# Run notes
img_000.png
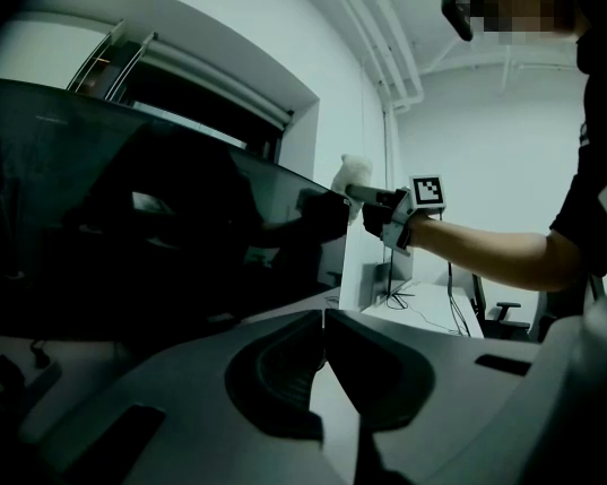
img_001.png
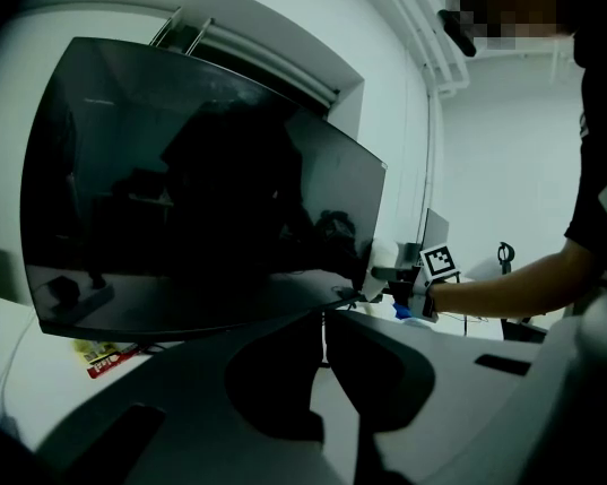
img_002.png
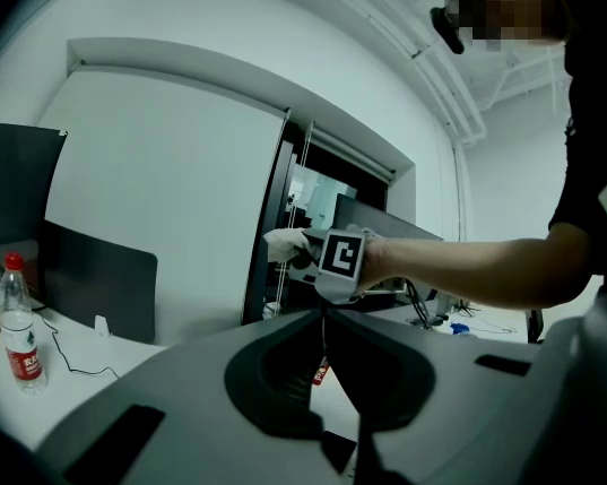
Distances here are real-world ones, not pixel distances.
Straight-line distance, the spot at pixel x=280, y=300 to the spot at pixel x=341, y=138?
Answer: 37.0 inches
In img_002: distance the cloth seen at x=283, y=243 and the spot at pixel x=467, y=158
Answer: 105.4 inches
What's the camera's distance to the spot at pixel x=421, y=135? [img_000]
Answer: 54.7 inches
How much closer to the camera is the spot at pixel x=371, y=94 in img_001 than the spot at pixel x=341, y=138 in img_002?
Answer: 9.3 inches
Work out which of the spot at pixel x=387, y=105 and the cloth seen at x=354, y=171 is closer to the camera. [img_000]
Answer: the cloth seen at x=354, y=171
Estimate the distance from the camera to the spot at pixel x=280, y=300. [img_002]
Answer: 32.1 inches
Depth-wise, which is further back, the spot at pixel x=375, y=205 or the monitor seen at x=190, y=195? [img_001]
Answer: the spot at pixel x=375, y=205
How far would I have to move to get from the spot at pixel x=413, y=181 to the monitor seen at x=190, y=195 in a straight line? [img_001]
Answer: 54.4 inches
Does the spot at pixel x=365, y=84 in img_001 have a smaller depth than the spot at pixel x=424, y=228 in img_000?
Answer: no
